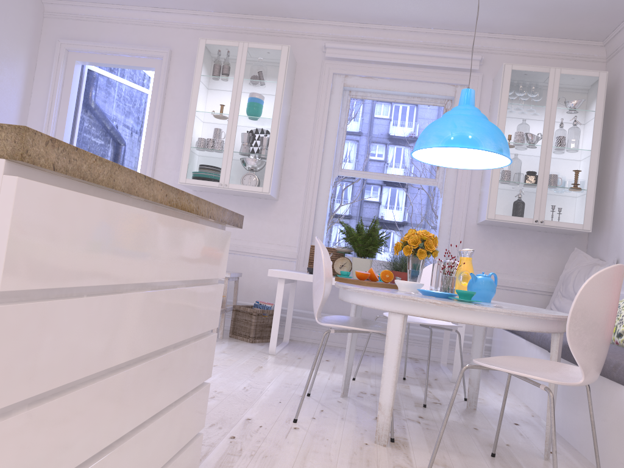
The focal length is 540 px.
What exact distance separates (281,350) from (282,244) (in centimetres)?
112

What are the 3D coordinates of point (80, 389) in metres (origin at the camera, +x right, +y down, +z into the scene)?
(-0.39, 0.26, 0.90)

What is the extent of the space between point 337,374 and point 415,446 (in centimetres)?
132

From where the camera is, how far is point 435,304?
85.1 inches

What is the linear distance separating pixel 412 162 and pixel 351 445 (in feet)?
10.8

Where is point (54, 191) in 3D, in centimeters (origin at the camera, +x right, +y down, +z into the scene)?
(-36, -6, 76)

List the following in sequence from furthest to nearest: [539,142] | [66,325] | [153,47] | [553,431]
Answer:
[153,47]
[539,142]
[553,431]
[66,325]

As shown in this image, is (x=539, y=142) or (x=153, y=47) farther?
(x=153, y=47)

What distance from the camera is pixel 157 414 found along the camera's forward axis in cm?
131

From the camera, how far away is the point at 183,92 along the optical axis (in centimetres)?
517

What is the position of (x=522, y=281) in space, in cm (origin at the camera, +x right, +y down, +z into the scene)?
(183, 41, 469)

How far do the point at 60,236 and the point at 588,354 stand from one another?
63.7 inches

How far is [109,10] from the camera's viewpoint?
5279mm

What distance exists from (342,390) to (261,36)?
3533mm

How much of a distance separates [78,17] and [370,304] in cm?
463

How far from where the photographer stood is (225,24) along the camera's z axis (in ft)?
16.9

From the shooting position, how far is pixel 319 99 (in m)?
5.00

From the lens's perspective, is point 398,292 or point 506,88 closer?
point 398,292

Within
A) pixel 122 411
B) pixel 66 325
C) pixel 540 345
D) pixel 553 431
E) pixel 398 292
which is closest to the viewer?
pixel 66 325

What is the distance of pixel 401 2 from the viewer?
447 centimetres

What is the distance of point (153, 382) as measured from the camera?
122 cm

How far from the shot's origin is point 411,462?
6.85 ft
